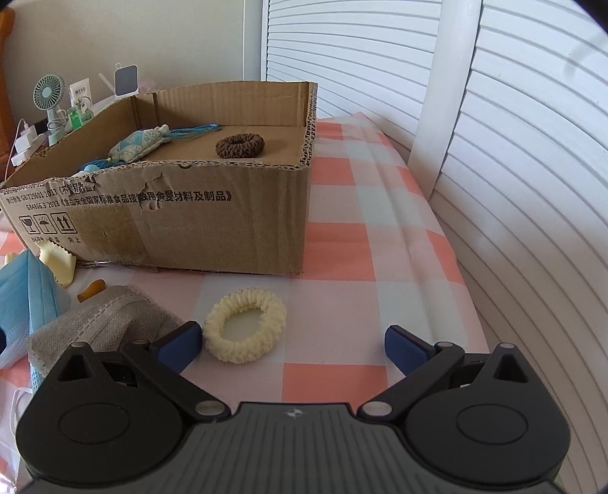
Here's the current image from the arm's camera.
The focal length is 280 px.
<question>Estimate how far from the lens pixel 135,202 is.</question>
<answer>0.13 meters</answer>
<question>depth check: pixel 414,272 beyond the cream scrunchie at 245,326?</question>
<answer>yes</answer>
<question>What's the depth of pixel 480,187 in this frame?</question>
<answer>0.23 meters</answer>
<question>By what amount is pixel 103,70 deeper than pixel 114,433?</question>
<answer>0.56 meters</answer>
<question>Under 0.64 meters from the camera, pixel 238,106?</question>
<answer>yes</answer>
<question>What is the Euclidean distance between pixel 135,202 and the cream scrunchie at 245,326?</question>
<answer>0.09 meters</answer>
